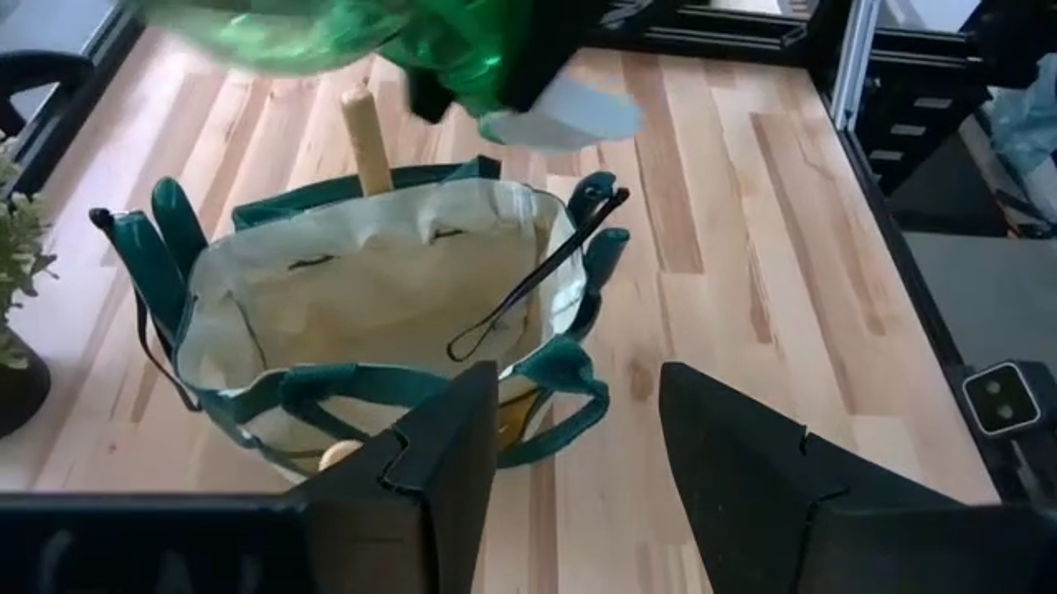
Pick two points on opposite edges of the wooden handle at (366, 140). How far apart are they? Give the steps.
Physical span ≈ 5.5 cm
Edges: (354, 89), (379, 191)
Span in the image = √((379 - 354)² + (191 - 89)²) = 105 px
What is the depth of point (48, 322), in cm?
36.6
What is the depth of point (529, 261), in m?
0.305
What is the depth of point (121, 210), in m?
0.420
